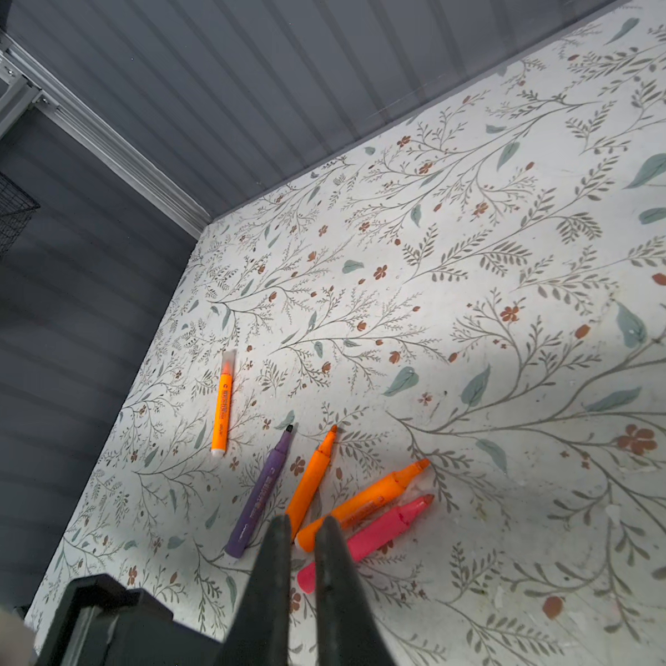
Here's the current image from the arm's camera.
Query: If someone said the camera shows the pink-red pen at [389, 525] on the gripper's left, would you disagree or agree?
Result: disagree
Query: If a detector's box for the orange marker pen at [220, 442] landed squarely on the pink-red pen at [389, 525], is the box displaced to the right or left of where it belongs?
Result: right
Query: Which fits the blank to make this true, farther from or closer to: 'the pink-red pen at [389, 525] is ___ the camera than the orange marker pen at [220, 442]'?
Result: closer to
